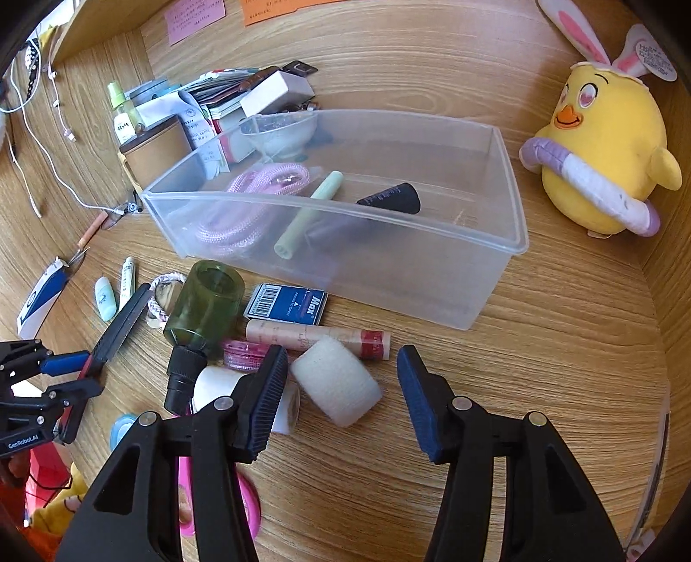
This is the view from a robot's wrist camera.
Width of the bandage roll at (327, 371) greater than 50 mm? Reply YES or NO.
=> NO.
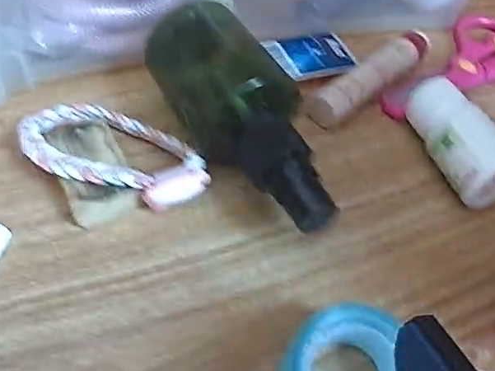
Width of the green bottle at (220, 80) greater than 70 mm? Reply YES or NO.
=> NO.
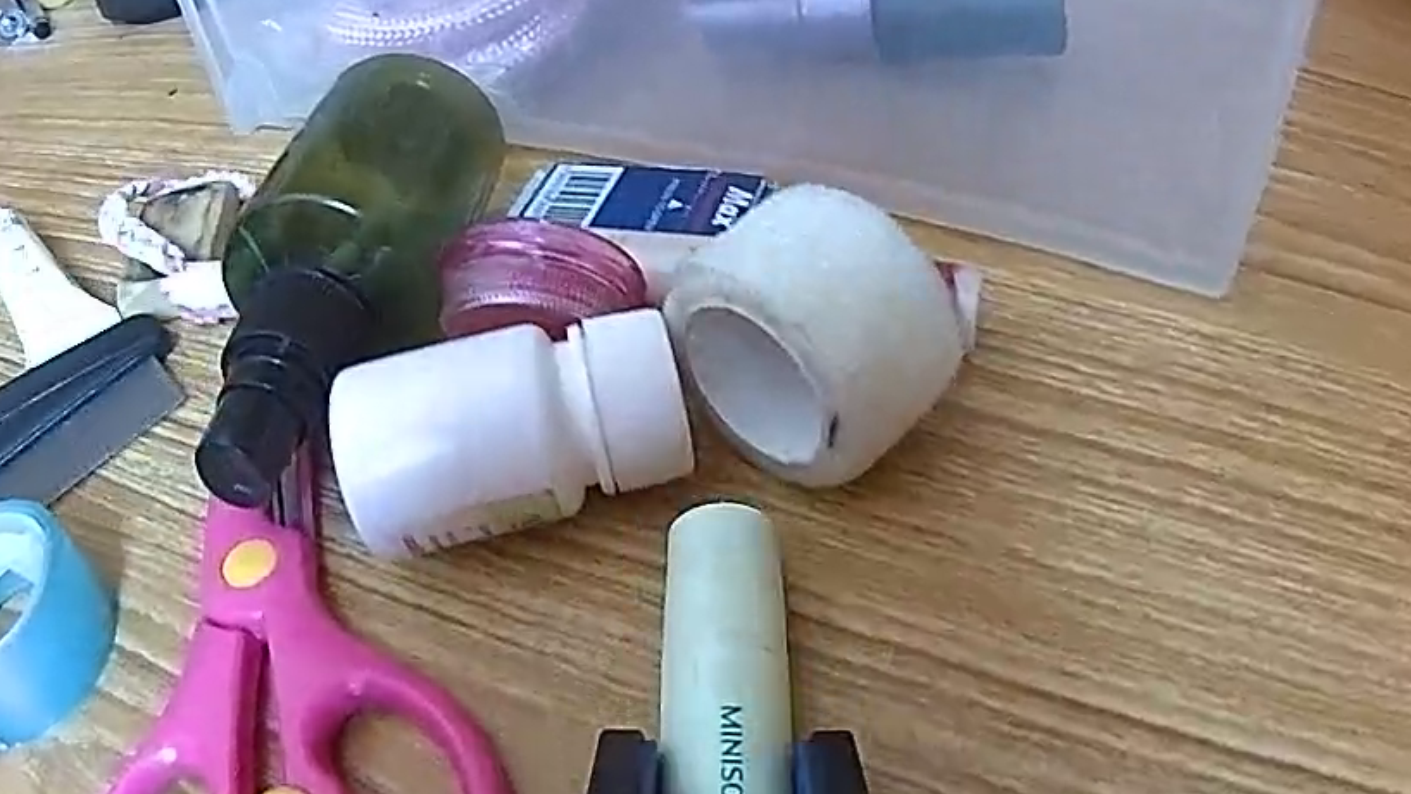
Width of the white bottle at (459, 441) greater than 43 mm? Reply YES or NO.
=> NO.
